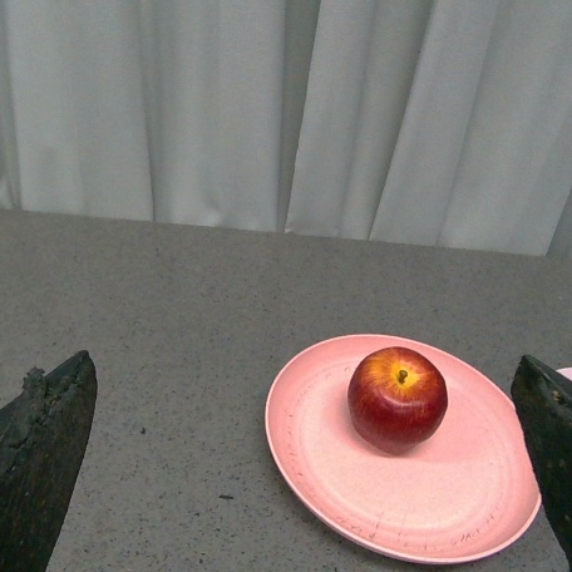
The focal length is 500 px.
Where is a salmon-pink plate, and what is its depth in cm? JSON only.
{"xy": [450, 502], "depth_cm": 38.9}
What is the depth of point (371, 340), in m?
0.51
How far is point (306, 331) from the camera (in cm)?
56.3
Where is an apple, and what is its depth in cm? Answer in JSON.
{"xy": [398, 389], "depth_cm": 39.5}
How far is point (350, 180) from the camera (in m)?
0.71
